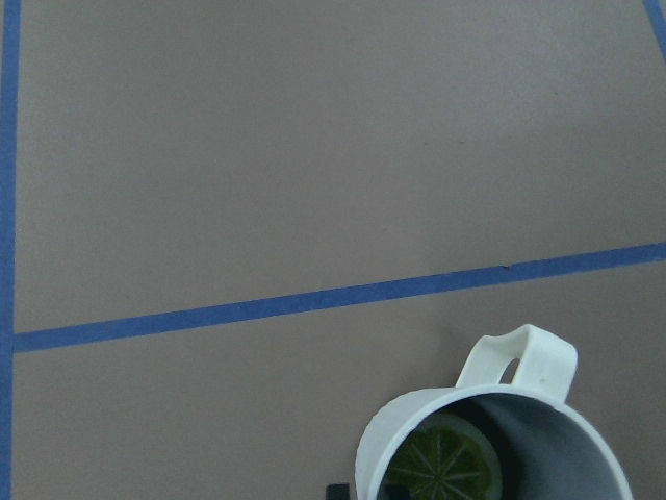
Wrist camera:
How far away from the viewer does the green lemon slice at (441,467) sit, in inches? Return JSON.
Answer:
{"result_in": 9.1}
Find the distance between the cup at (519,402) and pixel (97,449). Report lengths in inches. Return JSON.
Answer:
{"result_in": 7.9}
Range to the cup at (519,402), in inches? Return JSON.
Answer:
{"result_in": 8.0}
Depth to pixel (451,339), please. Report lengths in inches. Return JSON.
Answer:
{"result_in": 10.0}
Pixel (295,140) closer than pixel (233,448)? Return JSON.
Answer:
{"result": false}
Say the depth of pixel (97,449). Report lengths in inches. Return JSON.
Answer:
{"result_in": 9.4}
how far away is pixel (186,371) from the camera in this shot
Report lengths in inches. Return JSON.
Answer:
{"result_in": 9.8}
